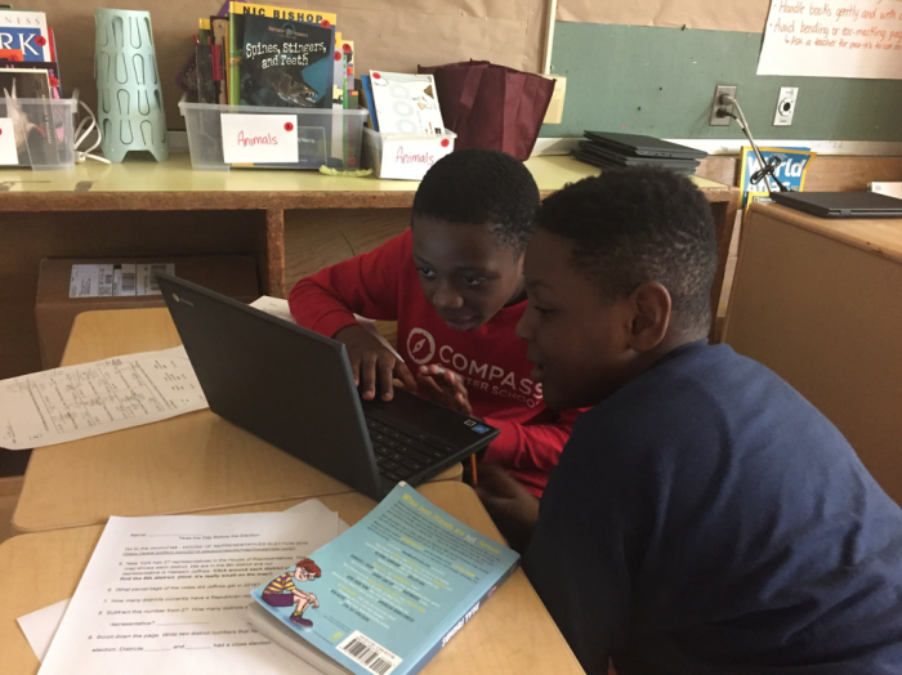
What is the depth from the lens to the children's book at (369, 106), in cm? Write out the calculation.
Edges: (363, 74), (374, 130)
Actual size across the view ~ 13.5 cm
Size in pixels = sqrt((374 - 363)**2 + (130 - 74)**2) = 57 px
Focal length ~ 700 px
Distance from the camera = focal length * actual size / size in pixels = 700 * 13.5 / 57 = 165.8 cm
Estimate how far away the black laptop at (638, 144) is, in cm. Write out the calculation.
Edges: (585, 137), (707, 153)
Actual size across the view ~ 33.0 cm
Size in pixels = sqrt((707 - 585)**2 + (153 - 137)**2) = 123 px
Distance from the camera = focal length * actual size / size in pixels = 700 * 33.0 / 123 = 187.8 cm
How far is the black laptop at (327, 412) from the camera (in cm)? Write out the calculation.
Edges: (155, 277), (476, 452)
Actual size across the view ~ 39.9 cm
Size in pixels = sqrt((476 - 155)**2 + (452 - 277)**2) = 366 px
Distance from the camera = focal length * actual size / size in pixels = 700 * 39.9 / 366 = 76.3 cm
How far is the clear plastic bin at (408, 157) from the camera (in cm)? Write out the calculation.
Edges: (362, 146), (454, 149)
Actual size across the view ~ 21.2 cm
Size in pixels = sqrt((454 - 362)**2 + (149 - 146)**2) = 92 px
Distance from the camera = focal length * actual size / size in pixels = 700 * 21.2 / 92 = 161.3 cm
